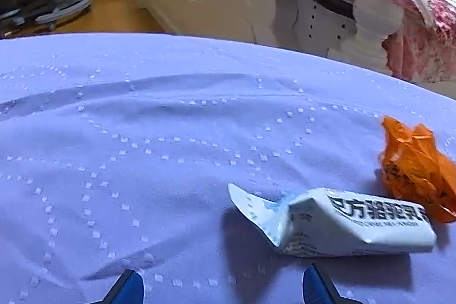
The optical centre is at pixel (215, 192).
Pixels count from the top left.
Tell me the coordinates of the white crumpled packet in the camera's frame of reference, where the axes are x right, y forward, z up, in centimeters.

(5.0, 12.3, -1.2)

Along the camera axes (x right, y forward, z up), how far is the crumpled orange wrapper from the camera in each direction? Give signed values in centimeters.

(10.0, 13.7, 1.3)

